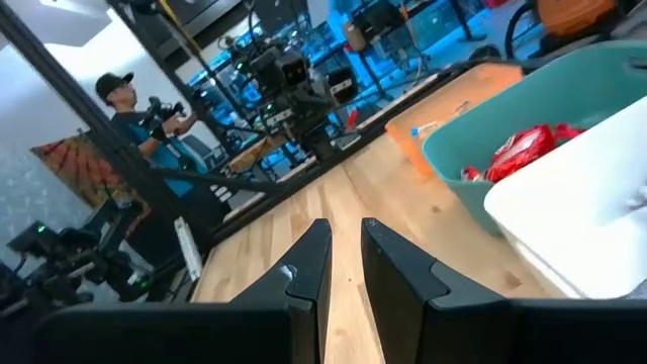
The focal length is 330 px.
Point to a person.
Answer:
(136, 120)

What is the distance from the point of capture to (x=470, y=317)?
4.8 centimetres

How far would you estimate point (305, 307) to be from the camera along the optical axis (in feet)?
0.17

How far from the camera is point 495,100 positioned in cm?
37.3

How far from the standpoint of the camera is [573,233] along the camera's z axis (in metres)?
0.25

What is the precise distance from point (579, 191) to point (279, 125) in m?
0.43

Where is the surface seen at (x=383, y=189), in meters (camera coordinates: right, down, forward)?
(0.097, 0.014, 0.525)

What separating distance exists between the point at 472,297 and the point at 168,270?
2.859 ft

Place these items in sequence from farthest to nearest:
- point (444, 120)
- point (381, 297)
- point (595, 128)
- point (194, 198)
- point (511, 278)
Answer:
point (194, 198) > point (444, 120) > point (511, 278) > point (595, 128) > point (381, 297)

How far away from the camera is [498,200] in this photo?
0.778ft

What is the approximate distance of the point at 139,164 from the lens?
70.9 cm

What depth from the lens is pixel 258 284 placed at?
0.06 m

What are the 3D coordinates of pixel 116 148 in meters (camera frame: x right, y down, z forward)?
(-0.435, -0.069, 0.695)

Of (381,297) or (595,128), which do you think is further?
(595,128)

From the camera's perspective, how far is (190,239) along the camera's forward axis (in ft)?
2.43

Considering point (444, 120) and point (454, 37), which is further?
point (454, 37)

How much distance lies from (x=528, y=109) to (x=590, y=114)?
0.06 meters

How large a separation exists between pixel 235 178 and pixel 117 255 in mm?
342
